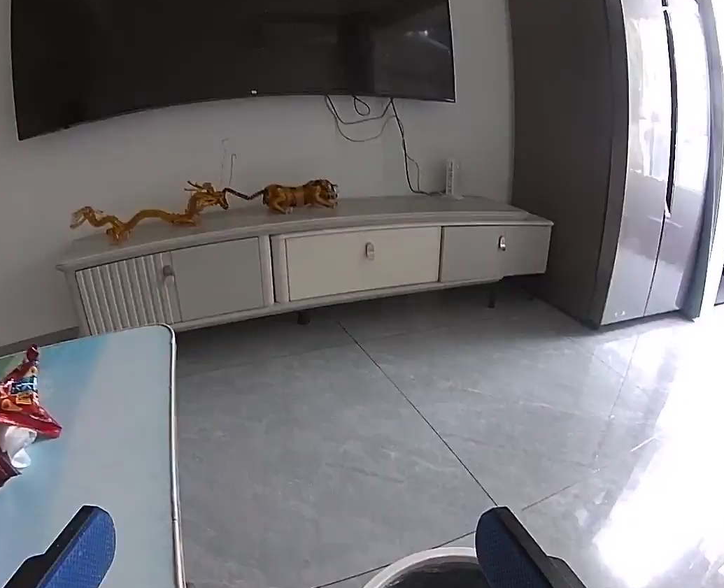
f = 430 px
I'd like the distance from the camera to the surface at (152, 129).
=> About 124.0 cm.
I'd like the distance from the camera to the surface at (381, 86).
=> About 148.2 cm.
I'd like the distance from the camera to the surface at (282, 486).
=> About 81.6 cm.
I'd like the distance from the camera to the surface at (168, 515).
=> About 22.2 cm.
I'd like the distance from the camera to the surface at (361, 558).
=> About 66.0 cm.
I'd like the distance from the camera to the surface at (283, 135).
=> About 145.6 cm.
